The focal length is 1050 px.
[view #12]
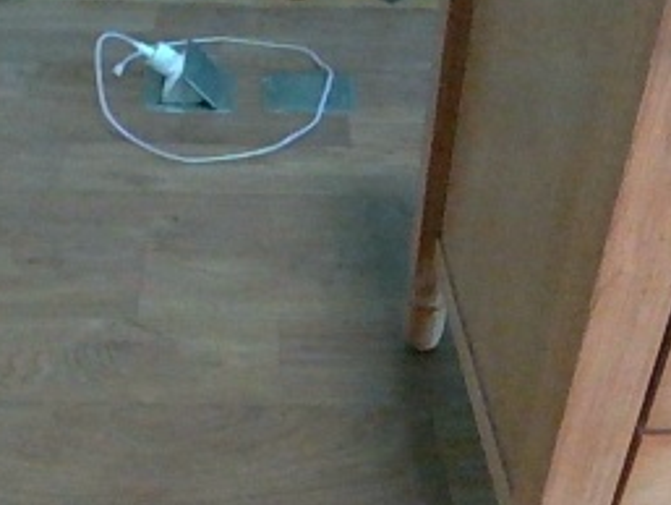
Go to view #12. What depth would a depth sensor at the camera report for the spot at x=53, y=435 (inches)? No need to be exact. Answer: 33 inches.
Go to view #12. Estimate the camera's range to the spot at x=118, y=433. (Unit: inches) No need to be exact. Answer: 33 inches.
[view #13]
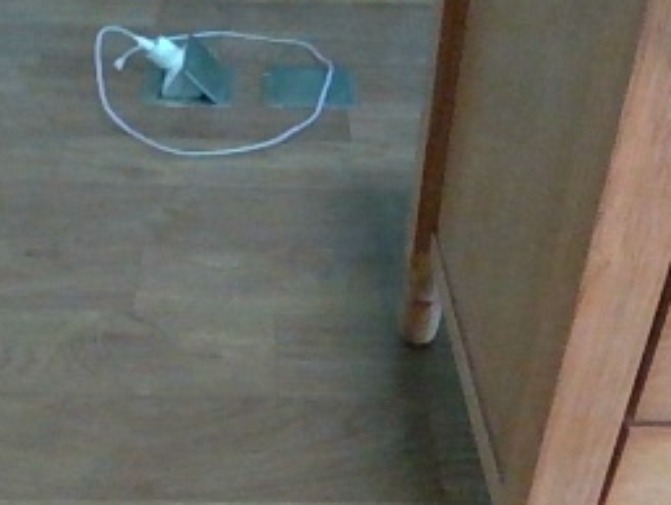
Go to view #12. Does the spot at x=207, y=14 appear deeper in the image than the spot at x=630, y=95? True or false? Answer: True.
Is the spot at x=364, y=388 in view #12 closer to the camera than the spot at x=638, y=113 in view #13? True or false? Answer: False.
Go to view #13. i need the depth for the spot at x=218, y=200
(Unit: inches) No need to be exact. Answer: 44 inches.
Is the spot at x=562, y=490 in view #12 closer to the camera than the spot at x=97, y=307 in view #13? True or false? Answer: True.
